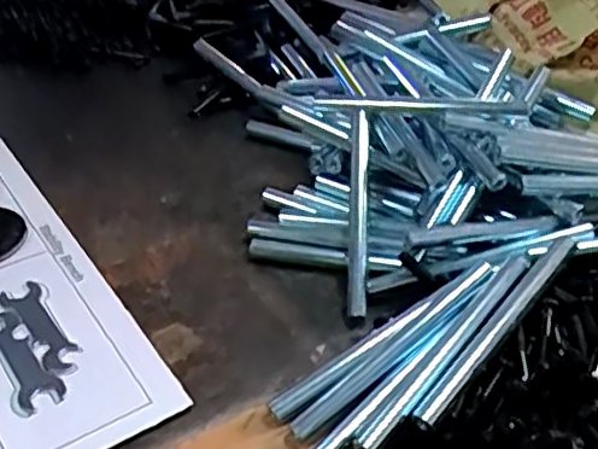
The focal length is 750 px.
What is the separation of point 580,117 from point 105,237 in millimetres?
437

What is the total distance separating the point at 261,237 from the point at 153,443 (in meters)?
0.196

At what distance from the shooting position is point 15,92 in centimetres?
85.2

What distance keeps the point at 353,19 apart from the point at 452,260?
0.334m

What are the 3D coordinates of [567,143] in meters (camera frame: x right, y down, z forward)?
(0.218, -0.066, 0.607)

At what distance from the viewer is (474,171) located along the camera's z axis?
0.602 m

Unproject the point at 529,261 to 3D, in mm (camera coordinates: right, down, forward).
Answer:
(158, 25, 510)

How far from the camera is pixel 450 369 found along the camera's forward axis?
1.483 ft

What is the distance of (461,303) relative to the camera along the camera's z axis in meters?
0.499

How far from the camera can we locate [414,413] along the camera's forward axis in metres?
0.437

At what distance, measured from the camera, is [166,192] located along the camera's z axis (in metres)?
0.665

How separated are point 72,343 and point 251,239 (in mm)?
159

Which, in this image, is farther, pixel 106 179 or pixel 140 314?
pixel 106 179

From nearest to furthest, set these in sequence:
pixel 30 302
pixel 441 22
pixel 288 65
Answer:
pixel 30 302, pixel 441 22, pixel 288 65

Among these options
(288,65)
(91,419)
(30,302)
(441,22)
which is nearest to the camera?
(91,419)

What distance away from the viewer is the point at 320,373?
488mm

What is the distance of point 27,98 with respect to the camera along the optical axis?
2.779ft

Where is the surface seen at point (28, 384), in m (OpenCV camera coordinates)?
(-0.174, 0.103, 0.486)

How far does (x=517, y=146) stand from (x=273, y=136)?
0.855 feet

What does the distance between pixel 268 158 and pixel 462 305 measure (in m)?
0.313

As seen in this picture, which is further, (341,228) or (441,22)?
(441,22)

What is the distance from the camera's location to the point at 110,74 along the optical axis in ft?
2.851

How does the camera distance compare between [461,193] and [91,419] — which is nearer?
[91,419]
